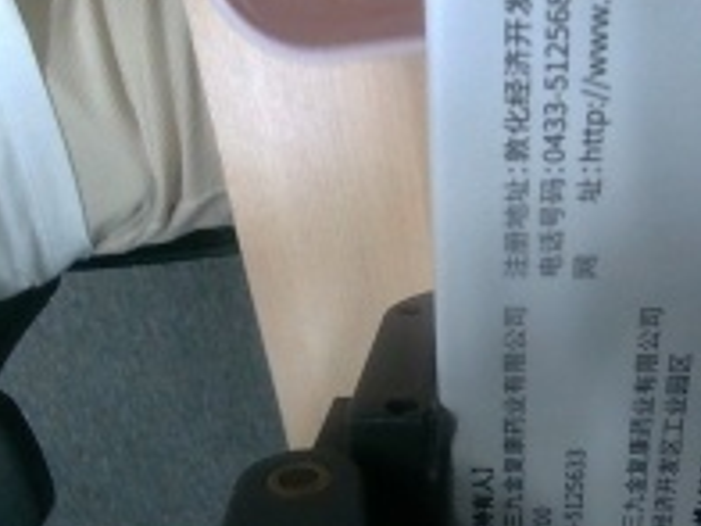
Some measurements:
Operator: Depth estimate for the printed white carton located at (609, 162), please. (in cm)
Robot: Depth: 6.1 cm.
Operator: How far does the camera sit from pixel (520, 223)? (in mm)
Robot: About 64 mm from the camera.
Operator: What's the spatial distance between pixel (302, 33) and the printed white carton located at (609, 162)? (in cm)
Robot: roughly 13.8 cm
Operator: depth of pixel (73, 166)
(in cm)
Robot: It's 37.7 cm away.
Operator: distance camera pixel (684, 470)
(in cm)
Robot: About 6.9 cm from the camera.
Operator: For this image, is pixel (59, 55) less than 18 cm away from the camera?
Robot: no
